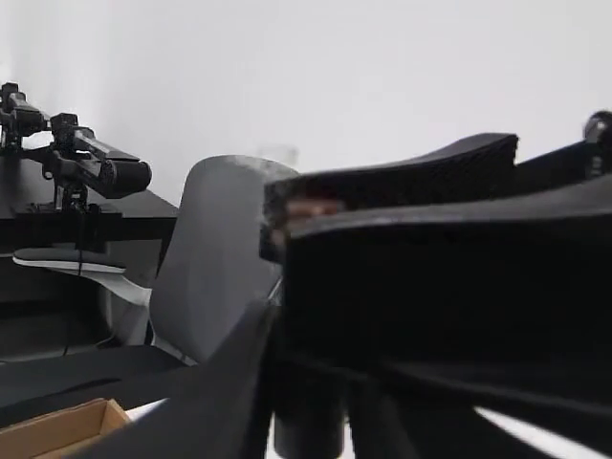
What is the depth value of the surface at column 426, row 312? ~0.2ft
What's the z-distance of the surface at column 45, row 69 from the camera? ~7.5ft
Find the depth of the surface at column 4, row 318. ~6.3ft
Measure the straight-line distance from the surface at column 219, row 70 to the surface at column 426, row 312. ~4.2ft
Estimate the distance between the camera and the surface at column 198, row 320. ~3.6ft
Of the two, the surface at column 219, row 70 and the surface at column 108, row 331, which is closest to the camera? The surface at column 219, row 70
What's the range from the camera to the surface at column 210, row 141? ~4.3ft
